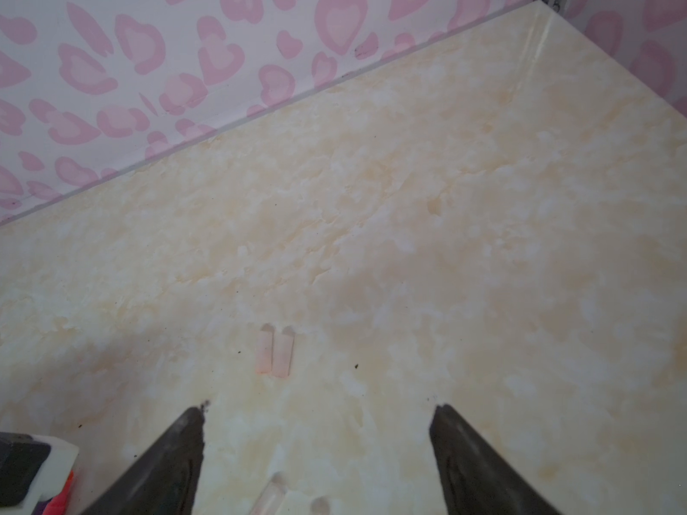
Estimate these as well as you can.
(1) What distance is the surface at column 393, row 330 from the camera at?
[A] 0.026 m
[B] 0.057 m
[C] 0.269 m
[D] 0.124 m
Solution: [C]
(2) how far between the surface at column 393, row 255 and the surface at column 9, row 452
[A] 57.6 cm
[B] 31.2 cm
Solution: [B]
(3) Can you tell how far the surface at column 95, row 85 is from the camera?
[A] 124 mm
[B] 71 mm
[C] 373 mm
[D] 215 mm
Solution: [C]
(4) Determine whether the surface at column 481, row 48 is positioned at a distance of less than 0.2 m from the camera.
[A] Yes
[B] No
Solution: [B]
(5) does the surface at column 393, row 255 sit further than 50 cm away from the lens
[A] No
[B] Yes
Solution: [A]
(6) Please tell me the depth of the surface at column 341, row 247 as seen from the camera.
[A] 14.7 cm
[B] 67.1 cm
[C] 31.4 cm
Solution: [C]
